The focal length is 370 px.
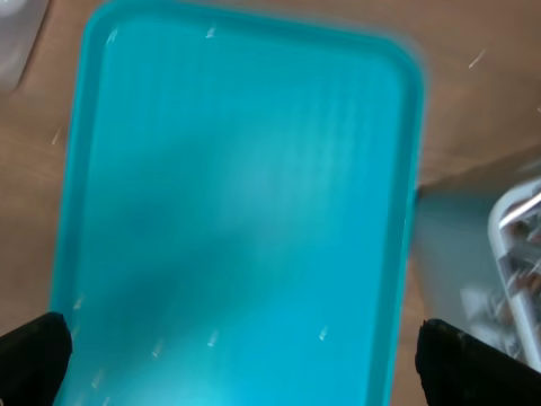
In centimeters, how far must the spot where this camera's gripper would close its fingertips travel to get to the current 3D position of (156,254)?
23.8

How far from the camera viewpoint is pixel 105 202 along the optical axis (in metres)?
0.306

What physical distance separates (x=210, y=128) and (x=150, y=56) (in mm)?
80

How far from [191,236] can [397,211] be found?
192mm

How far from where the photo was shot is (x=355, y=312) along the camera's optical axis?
1.143ft

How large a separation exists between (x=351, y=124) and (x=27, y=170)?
28.9cm

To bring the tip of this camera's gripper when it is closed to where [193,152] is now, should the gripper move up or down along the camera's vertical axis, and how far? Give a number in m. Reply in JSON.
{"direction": "up", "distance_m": 0.078}

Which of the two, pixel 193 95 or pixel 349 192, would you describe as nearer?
pixel 193 95

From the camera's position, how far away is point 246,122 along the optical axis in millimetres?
327

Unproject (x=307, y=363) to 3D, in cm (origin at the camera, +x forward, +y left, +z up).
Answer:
(34.0, -3.3, -14.8)

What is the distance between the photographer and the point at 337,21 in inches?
13.51

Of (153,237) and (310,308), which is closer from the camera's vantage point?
(153,237)

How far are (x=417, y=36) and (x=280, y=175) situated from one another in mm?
189

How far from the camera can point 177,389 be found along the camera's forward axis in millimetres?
318

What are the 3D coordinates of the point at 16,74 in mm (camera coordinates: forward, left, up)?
(292, 214, 108)

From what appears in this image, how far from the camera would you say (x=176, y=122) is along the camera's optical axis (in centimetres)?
31.6

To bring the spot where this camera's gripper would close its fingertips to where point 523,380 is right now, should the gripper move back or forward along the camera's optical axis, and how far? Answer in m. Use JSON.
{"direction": "back", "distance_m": 0.029}

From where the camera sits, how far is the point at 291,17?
0.333 m

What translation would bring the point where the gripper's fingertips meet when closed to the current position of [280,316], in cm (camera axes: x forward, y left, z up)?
(24.0, -1.6, -6.9)

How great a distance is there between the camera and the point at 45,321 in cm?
8.2

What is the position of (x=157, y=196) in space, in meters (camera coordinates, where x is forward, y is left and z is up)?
(0.314, 0.099, 0.005)

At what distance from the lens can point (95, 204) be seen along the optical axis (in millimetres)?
304

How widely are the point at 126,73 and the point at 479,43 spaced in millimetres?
336

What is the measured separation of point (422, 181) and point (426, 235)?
0.185 ft

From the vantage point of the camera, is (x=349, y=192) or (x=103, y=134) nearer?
(x=103, y=134)
